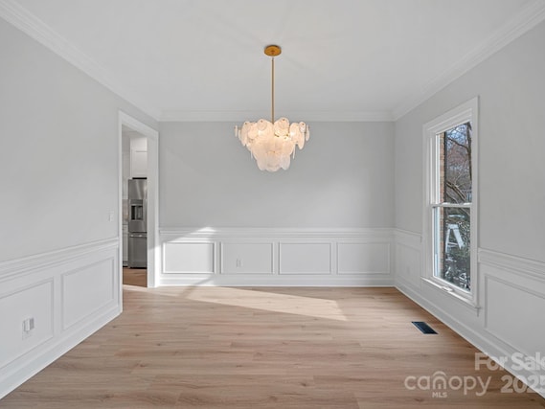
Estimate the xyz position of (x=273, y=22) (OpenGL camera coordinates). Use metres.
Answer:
(0.01, 1.40, -2.46)

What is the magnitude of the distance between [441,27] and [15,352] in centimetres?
401

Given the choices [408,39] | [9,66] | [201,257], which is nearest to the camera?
[9,66]

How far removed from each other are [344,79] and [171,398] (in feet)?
11.3

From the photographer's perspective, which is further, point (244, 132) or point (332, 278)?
point (332, 278)

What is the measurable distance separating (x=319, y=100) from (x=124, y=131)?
13.9ft

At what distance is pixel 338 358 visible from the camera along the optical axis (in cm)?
271

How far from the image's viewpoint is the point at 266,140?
119 inches

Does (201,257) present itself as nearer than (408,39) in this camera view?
No

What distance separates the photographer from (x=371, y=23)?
2.47m

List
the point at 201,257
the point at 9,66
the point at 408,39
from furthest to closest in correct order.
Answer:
1. the point at 201,257
2. the point at 408,39
3. the point at 9,66

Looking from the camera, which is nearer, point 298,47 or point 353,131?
point 298,47

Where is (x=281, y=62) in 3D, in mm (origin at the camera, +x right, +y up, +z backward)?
(84, 1408, -3172)

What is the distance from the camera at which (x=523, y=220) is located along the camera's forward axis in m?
2.40

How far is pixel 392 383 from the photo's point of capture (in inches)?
92.6

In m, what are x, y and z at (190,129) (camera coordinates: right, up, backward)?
(-1.30, 1.18, -5.00)

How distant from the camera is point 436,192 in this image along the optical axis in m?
3.86

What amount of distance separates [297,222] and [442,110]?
249 cm

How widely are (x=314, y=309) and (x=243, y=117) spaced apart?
118 inches

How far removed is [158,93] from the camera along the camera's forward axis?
4.09 m

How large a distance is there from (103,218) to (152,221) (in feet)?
4.98

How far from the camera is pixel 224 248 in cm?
503

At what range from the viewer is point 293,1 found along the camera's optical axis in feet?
7.23
